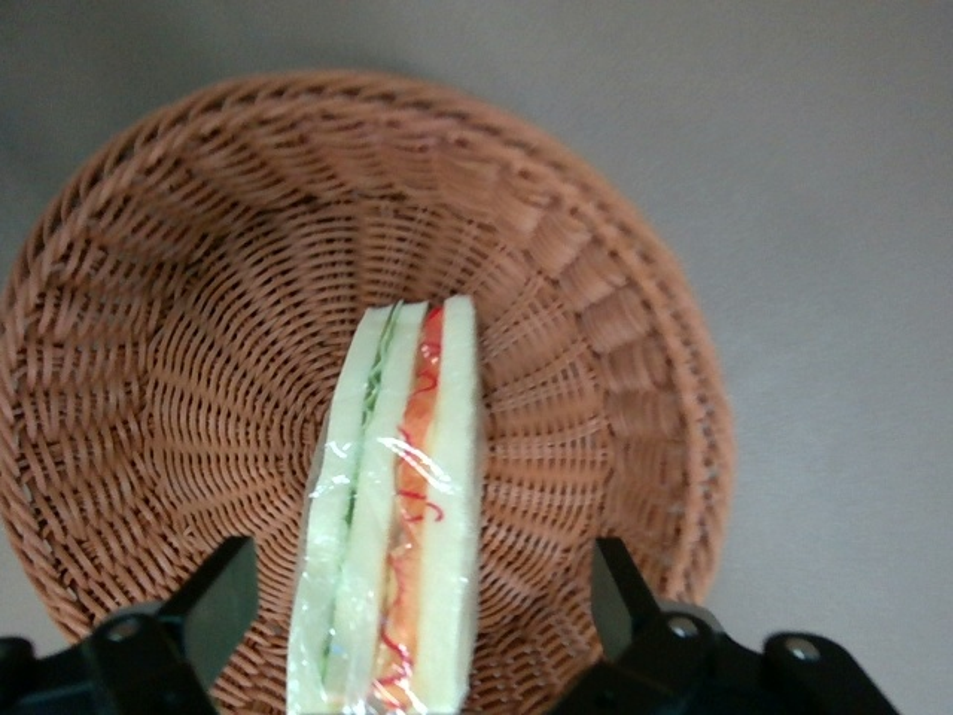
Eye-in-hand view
Give the up/down error between the gripper's forward axis and the sandwich @ x=393, y=507, measured in the wrist camera view. up by 0.6 cm
L/R offset to the sandwich @ x=393, y=507 from the tips? left by 1.5 cm
How far does the TCP still need to travel forward to reach the level of the sandwich @ x=393, y=507? 1.5 cm
